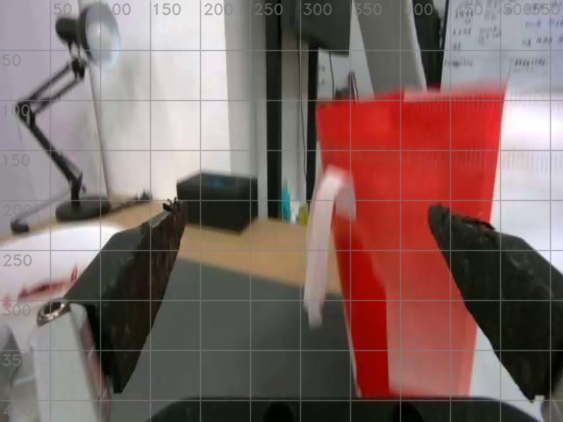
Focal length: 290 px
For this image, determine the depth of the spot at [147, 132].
about 0.976 m
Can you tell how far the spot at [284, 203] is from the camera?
about 1.138 m
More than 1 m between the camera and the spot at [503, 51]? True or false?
true
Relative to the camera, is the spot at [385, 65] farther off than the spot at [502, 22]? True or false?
false
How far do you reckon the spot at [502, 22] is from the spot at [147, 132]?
about 2.598 m
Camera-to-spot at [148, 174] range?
about 1.018 m
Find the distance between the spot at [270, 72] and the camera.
about 0.922 m
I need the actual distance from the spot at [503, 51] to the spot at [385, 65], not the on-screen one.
about 1.227 m
